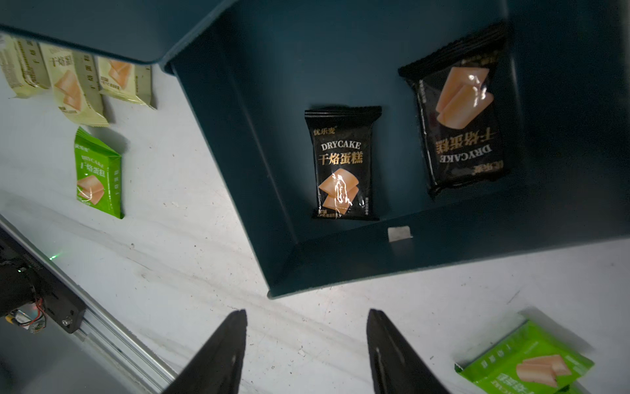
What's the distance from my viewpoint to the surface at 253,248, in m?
0.154
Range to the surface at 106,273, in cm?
29.4
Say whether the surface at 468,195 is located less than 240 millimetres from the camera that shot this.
Yes.
